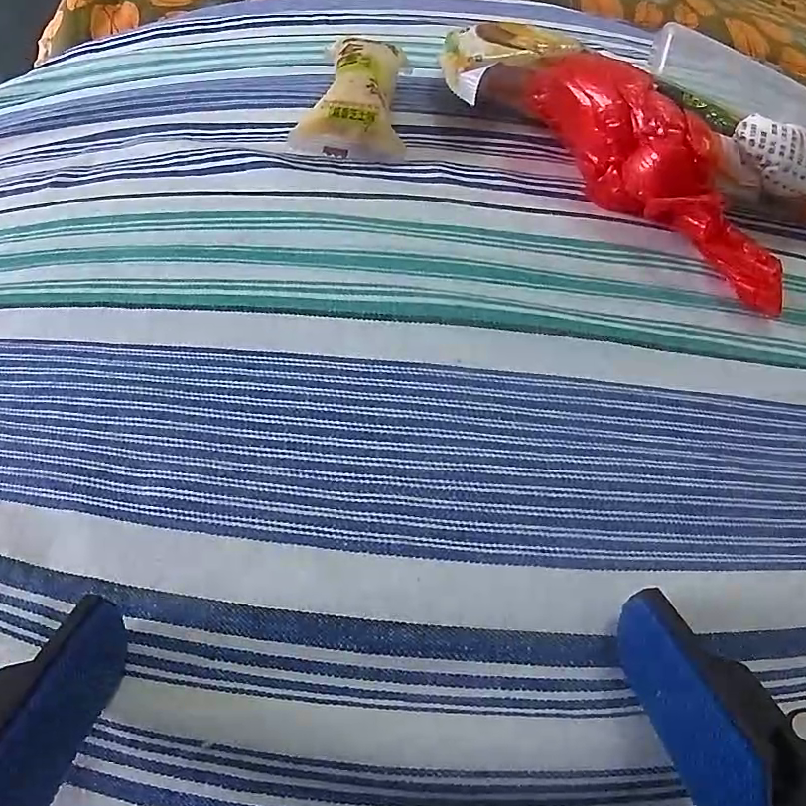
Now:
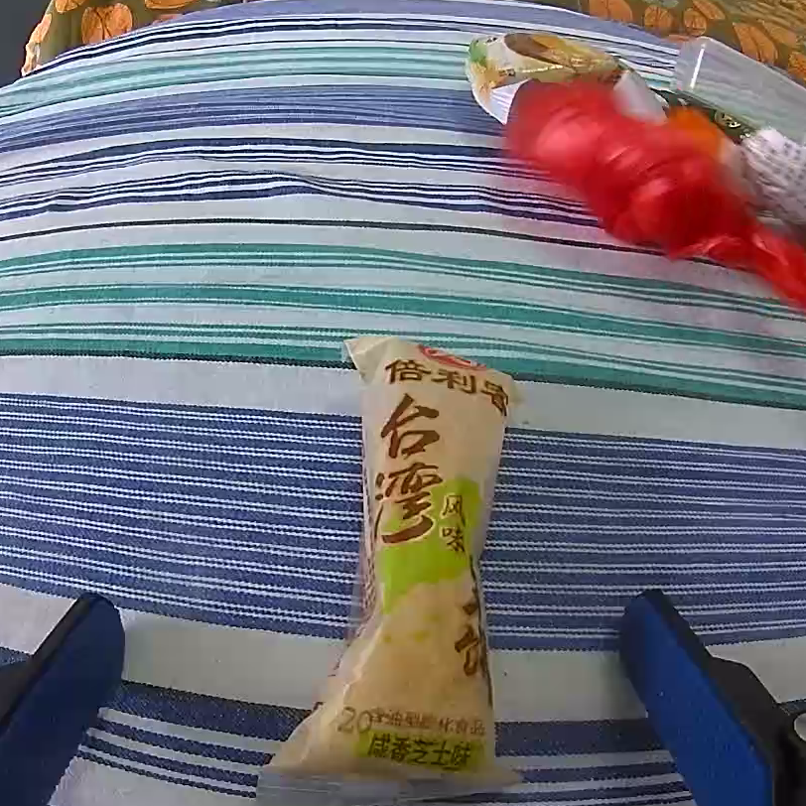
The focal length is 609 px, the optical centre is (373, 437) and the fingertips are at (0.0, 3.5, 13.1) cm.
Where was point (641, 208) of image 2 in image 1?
[602, 182]
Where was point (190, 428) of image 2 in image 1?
[155, 364]
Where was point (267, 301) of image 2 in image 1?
[234, 259]
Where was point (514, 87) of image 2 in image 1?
[481, 71]
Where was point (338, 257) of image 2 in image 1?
[301, 222]
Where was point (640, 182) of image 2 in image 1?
[602, 158]
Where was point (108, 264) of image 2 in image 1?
[98, 230]
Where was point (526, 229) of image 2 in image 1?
[481, 198]
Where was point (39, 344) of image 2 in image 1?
[31, 298]
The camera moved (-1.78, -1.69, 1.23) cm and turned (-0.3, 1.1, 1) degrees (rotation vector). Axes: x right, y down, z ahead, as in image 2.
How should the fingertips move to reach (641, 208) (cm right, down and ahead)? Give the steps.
Same point in image 1: (602, 182)
Lens distortion: too large to triangulate
Estimated depth ≈ 17.5 cm
Right of the camera ≈ 8.8 cm
Down from the camera ≈ -7.5 cm
Offset = (right, down, depth) − fingertips = (8.8, -7.5, 17.5) − (0.0, 3.5, 13.1) = (8.8, -11.0, 4.4) cm
Is that point where the fingertips would close? no
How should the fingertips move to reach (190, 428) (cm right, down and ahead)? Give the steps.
Same point in image 1: (155, 364)
Lens distortion: small
Corrected for the turn = (155, 364) rotated by (0.3, -1.1, -1) degrees = (140, 364)
Shift in y = 364 − 428 = -64 px
Pixels from centre = 364 − 437 = -73 px
Depth = (focal length × move down − pixels from centre × move ahead) ÷ shift = (609 × (-1.69) − (-73) × 1.23) ÷ (-64) = (-1029.21 − (-89.79)) ÷ (-64) = -939.42 ÷ (-64) = 14.7 cm
Right of the camera ≈ -4.6 cm
Down from the camera ≈ -0.2 cm
Offset = (right, down, depth) − fingertips = (-4.6, -0.2, 14.7) − (0.0, 3.5, 13.1) = (-4.6, -3.7, 1.6) cm
Is that point where the fingertips would close? no
